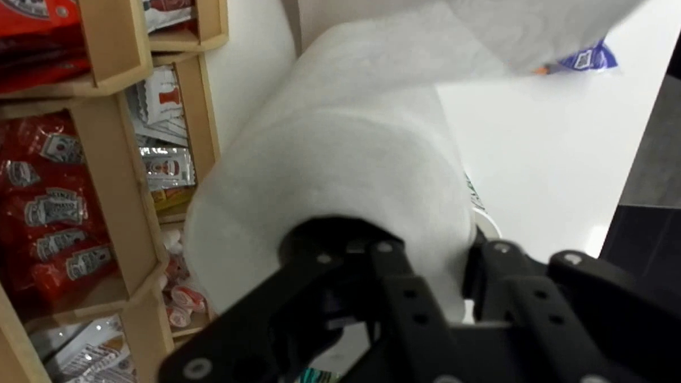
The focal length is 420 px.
1. Is the gap between the camera and the paper towel roll at (316,162) smaller than 30 cm?
1. Yes
2. No
1
2. Is the gap between the camera and the spot at pixel (250,229) smaller than 22 cm?
1. Yes
2. No
1
3. Is the gap between the camera and the spot at pixel (496,260) smaller than 6.9 cm?
1. Yes
2. No
2
